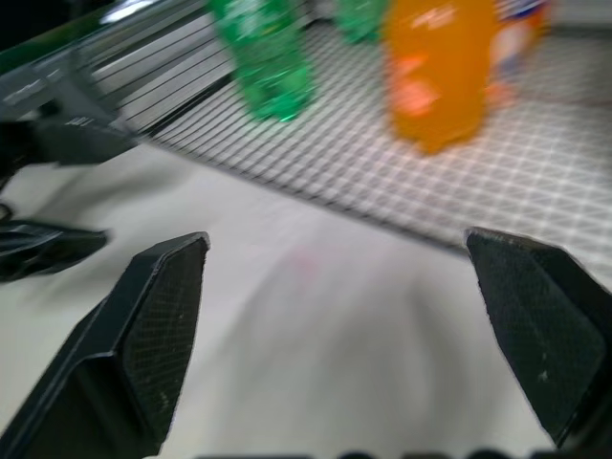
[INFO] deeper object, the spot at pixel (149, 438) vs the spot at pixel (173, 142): spot at pixel (173, 142)
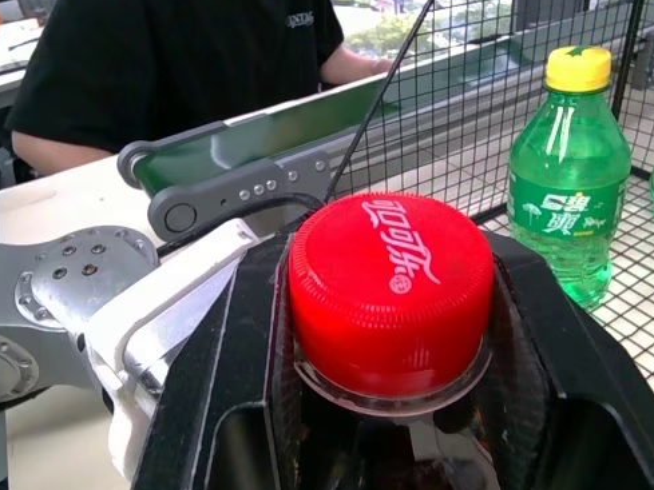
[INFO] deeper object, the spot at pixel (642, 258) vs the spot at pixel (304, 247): spot at pixel (642, 258)
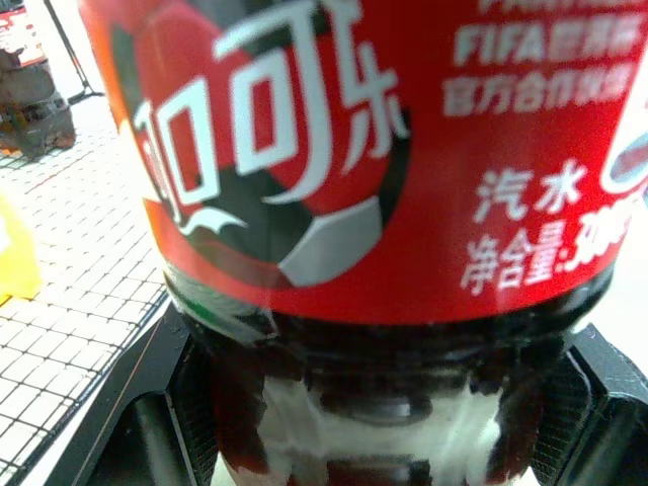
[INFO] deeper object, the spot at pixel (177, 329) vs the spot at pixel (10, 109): spot at pixel (10, 109)
